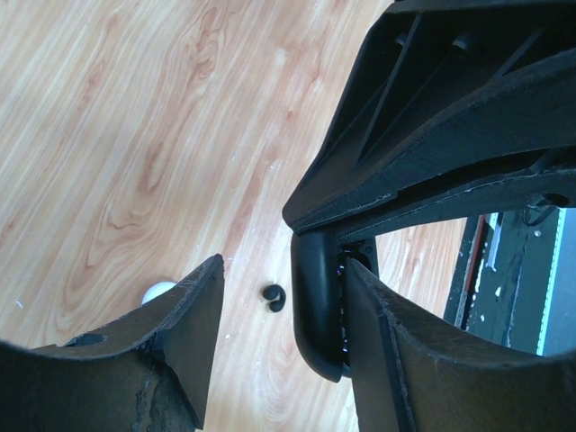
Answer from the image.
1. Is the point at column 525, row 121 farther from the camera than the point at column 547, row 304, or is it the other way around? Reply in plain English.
It would be the point at column 547, row 304.
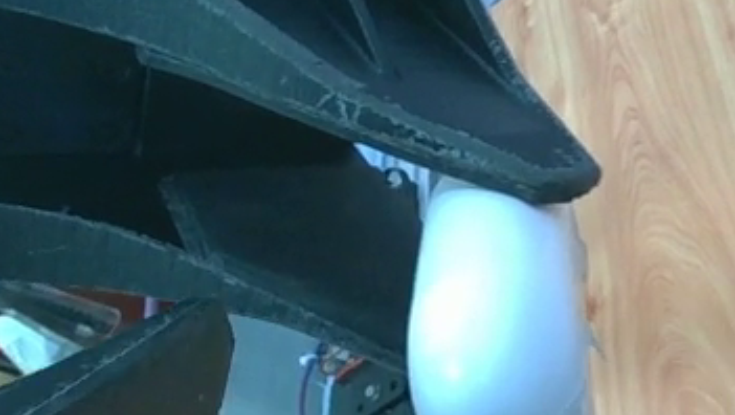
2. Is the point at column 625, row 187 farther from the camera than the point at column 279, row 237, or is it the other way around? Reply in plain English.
It would be the point at column 625, row 187.
